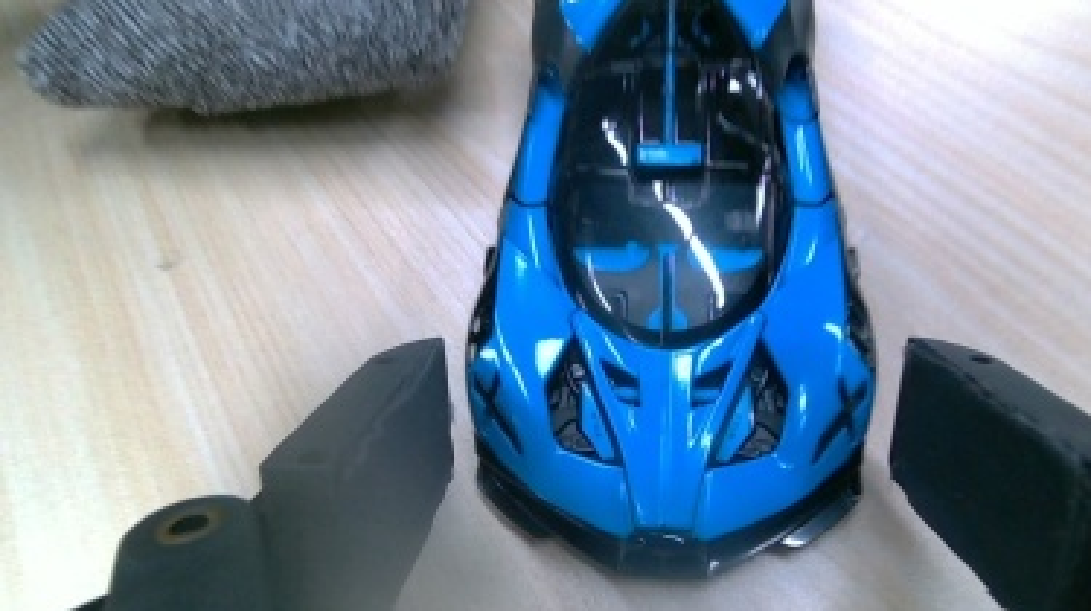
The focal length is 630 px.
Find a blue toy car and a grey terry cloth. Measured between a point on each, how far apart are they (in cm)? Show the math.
Blue toy car: pixel (670, 341), depth ~ 10.1 cm
Grey terry cloth: pixel (208, 50), depth ~ 14.8 cm
Difference in the image plane ~ 12.5 cm
Depth difference = 14.8 - 10.1 = 4.7 cm
Total distance = sqrt(difference in the image plane**2 + depth difference**2) = sqrt(12.5**2 + 4.7**2) = 13.4 cm
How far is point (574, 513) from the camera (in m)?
0.098
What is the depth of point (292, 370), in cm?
13.4
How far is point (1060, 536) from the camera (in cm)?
6.2
